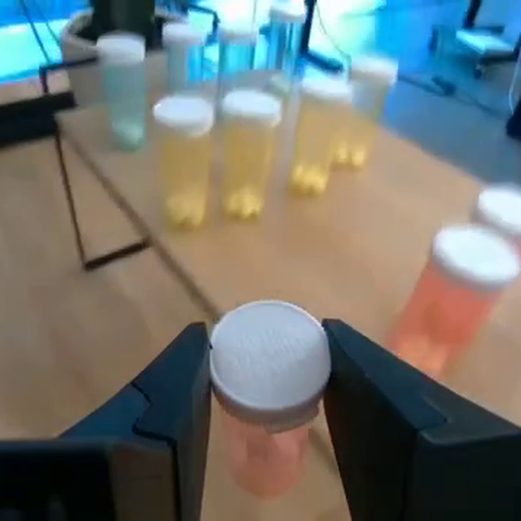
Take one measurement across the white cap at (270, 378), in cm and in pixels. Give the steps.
Real size: about 2.6 cm
Opposite edges: (270, 301), (270, 430)
Size in the image = 430 - 301 = 129 px
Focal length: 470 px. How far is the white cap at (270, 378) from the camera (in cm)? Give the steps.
Distance from the camera = focal length * real size / size in the image = 470 * 2.6 / 129 = 9.5 cm
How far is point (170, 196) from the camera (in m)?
0.232
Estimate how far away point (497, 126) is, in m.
2.495
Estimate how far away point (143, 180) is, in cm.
27.0
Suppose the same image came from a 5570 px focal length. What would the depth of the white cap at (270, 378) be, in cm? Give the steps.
Distance from the camera = focal length * real size / size in the image = 5570 * 2.6 / 129 = 112.3 cm
